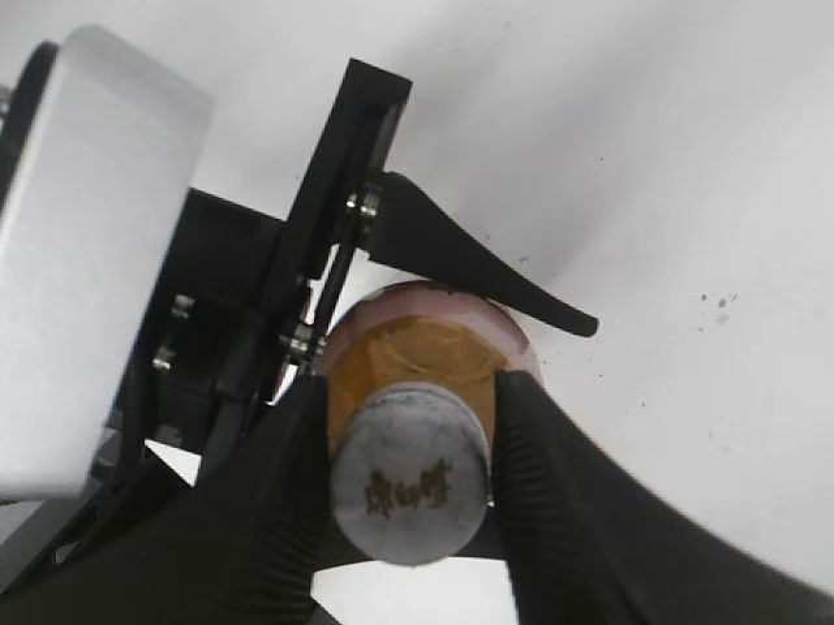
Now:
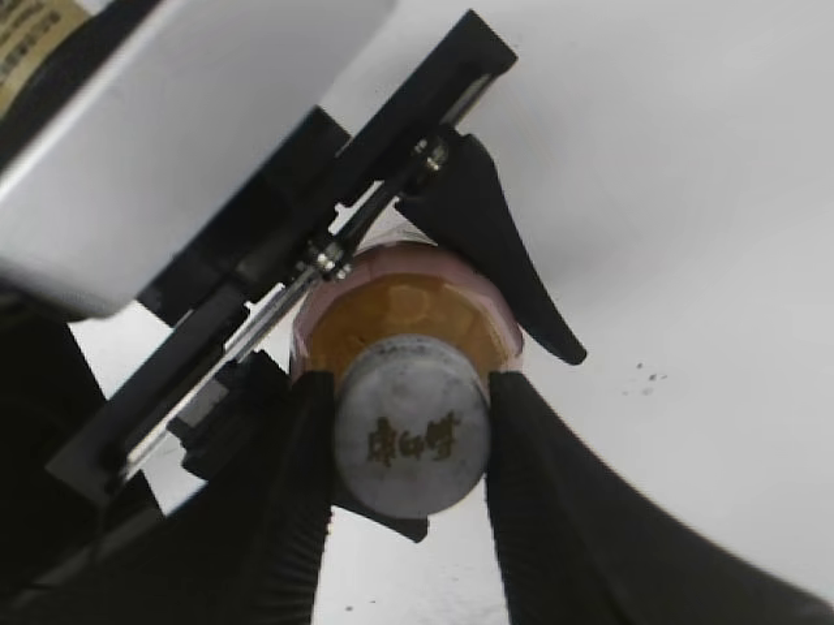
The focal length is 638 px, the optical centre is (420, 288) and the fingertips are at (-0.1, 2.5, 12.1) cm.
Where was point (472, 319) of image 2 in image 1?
[457, 341]
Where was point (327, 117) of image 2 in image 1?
[254, 213]
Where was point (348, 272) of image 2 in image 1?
[324, 346]
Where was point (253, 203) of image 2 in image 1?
[207, 324]
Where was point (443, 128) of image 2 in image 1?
[371, 172]
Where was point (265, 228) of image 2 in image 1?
[226, 342]
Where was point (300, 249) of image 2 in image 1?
[271, 344]
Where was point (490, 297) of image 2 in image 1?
[471, 311]
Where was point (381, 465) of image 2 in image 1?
[380, 517]
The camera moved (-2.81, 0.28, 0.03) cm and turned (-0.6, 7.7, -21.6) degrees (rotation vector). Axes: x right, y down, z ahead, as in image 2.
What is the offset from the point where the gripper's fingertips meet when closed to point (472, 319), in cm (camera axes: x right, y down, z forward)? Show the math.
In image 1: (457, 341)
Lens distortion: small
With the camera's turn undone = (457, 341) rotated by (0.6, -7.7, 21.6) degrees = (352, 328)
Shift in x = 352 - 472 = -120 px
Pixels from centre = 352 - 420 = -68 px
Depth = (focal length * move right - pixels from centre * move ahead) / shift = (638 * (-2.81) - (-68) * 0.03) / (-120) = (-1792.78 - (-2.04)) / (-120) = -1790.74 / (-120) = 14.9 cm
Right of the camera = (x - centre x) * depth / focal length = (472 - 420) * 14.9 / 638 = 1.2 cm
Down from the camera = (y - centre y) * depth / focal length = (319 - 288) * 14.9 / 638 = 0.7 cm
From the fingertips = (right, down, depth) - fingertips = (1.2, 0.7, 14.9) - (-0.1, 2.5, 12.1) = (1.3, -1.8, 2.8) cm
Would the fingertips close on that exact spot? no
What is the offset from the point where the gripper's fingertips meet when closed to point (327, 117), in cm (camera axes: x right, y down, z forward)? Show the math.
In image 1: (254, 213)
Lens distortion: small
With the camera's turn undone = (254, 213) rotated by (0.6, -7.7, 21.6) degrees = (203, 128)
Shift in x = 203 - 327 = -124 px
Pixels from centre = 203 - 420 = -217 px
Depth = (focal length * move right - pixels from centre * move ahead) / shift = (638 * (-2.81) - (-217) * 0.03) / (-124) = (-1792.78 - (-6.51)) / (-124) = -1786.27 / (-124) = 14.4 cm
Right of the camera = (x - centre x) * depth / focal length = (327 - 420) * 14.4 / 638 = -2.1 cm
Down from the camera = (y - centre y) * depth / focal length = (117 - 288) * 14.4 / 638 = -3.9 cm
From the fingertips = (right, down, depth) - fingertips = (-2.1, -3.9, 14.4) - (-0.1, 2.5, 12.1) = (-2.0, -6.4, 2.3) cm
Would the fingertips close on that exact spot? no
